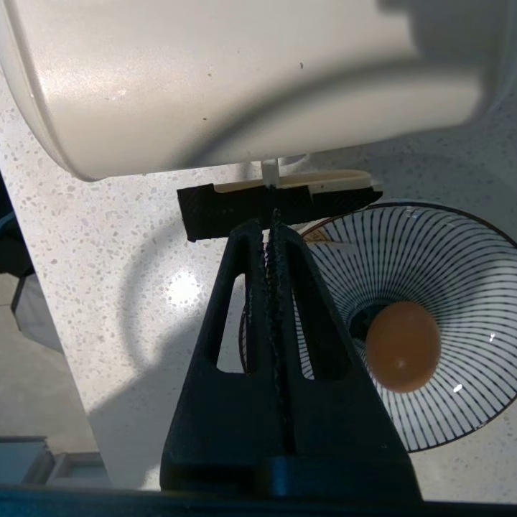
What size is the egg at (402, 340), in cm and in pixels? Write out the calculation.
Physical span: about 5.1 cm
Edges: (402, 301), (402, 392)
Apparent span = 392 - 301 = 91 px
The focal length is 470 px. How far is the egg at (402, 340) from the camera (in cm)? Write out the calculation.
Depth = focal length * physical span / apparent span = 470 * 5.1 / 91 = 26.3 cm
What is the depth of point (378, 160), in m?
0.274
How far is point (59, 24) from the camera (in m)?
0.095
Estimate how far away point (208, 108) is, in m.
0.102
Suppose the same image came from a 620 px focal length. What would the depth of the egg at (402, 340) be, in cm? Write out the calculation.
Depth = focal length * physical span / apparent span = 620 * 5.1 / 91 = 34.7 cm
